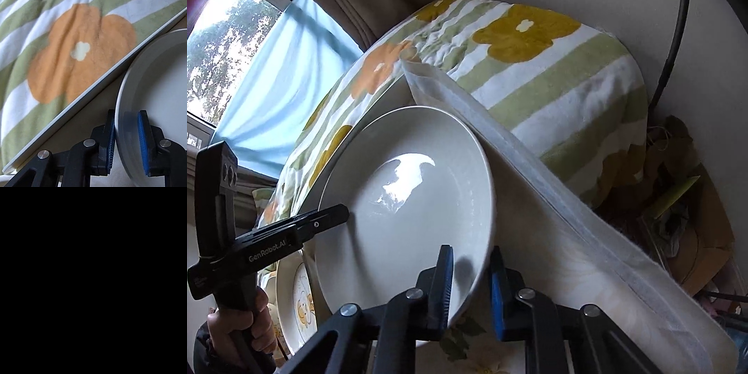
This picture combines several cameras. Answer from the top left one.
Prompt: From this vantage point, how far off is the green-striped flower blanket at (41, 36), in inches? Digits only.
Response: 13.7

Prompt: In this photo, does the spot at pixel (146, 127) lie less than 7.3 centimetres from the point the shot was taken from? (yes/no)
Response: no

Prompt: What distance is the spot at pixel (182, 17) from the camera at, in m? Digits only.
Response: 0.123

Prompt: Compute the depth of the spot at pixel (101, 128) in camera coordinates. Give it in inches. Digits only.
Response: 3.9

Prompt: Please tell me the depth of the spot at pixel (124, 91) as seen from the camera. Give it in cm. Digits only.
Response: 11.4

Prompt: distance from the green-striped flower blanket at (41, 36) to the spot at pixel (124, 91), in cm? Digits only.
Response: 31.4

